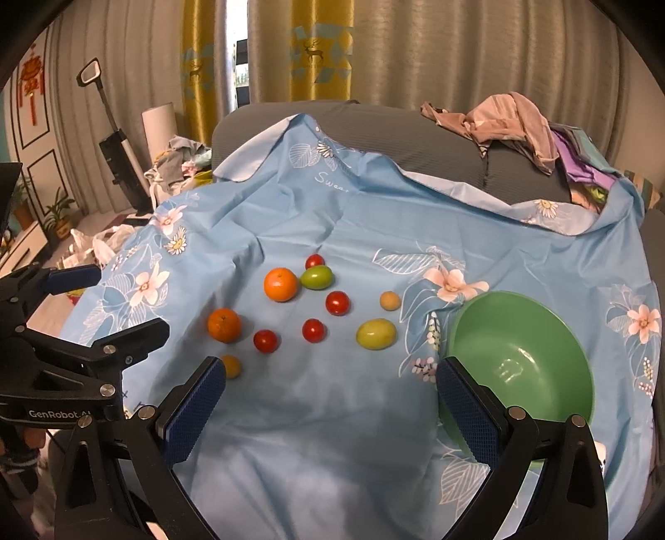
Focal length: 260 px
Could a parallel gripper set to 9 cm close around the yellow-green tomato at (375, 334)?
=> Yes.
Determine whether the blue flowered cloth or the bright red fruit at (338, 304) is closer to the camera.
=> The blue flowered cloth.
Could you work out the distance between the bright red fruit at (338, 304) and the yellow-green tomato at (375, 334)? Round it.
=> About 6 cm.
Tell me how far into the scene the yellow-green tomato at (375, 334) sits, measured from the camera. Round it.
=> About 28 cm.
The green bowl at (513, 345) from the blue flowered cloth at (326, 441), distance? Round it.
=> About 26 cm.
